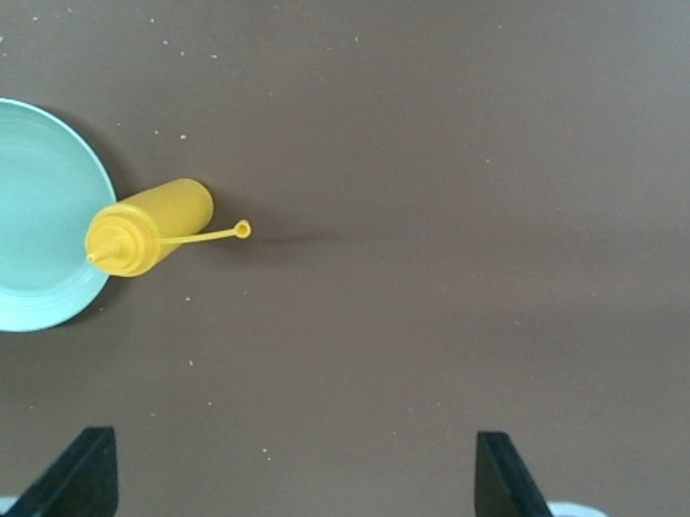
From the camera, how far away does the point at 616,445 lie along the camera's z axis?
0.564 m

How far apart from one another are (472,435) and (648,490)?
172 millimetres

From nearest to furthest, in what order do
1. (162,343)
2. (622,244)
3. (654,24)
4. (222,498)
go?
1. (654,24)
2. (622,244)
3. (162,343)
4. (222,498)

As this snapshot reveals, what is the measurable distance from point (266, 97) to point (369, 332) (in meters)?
0.220

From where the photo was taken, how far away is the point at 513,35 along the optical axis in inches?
18.68

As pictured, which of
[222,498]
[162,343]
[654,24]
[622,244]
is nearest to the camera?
[654,24]

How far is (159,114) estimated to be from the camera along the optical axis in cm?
50.1

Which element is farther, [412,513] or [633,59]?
[412,513]

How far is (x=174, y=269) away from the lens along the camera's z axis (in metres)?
0.536

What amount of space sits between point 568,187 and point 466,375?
18.6 centimetres

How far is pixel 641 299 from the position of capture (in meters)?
0.527

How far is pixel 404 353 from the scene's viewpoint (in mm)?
547

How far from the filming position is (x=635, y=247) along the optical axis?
1.692 feet

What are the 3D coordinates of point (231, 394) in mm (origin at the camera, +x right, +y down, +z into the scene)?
(-103, 123, 564)

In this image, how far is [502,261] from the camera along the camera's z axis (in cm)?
52.2

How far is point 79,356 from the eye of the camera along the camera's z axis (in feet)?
1.840

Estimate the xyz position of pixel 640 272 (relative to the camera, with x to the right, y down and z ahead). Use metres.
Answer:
(0.251, 0.012, 0.521)

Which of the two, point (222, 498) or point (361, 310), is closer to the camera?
point (361, 310)

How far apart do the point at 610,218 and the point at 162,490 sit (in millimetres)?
478

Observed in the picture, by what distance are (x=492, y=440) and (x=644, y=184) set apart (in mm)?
429

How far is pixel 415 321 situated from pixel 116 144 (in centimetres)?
29.7

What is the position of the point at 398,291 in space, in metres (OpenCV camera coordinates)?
(0.046, 0.028, 0.532)

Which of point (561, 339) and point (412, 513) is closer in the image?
point (561, 339)
